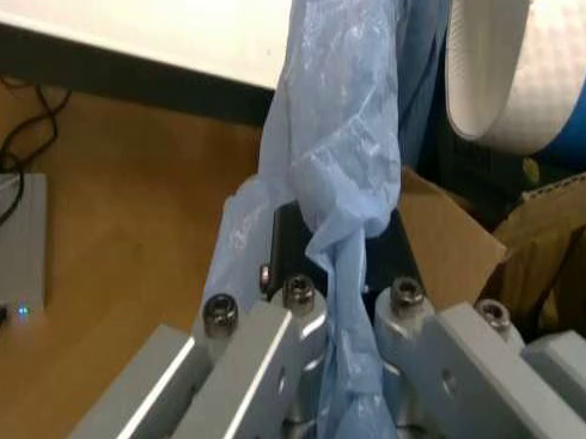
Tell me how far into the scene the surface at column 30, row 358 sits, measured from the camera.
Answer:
828 millimetres
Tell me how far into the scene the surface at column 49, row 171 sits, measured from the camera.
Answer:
1016 millimetres
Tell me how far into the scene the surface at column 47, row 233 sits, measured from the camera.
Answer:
945 millimetres
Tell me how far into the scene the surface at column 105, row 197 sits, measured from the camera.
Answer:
1044 millimetres
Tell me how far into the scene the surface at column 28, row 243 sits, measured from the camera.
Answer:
881 millimetres
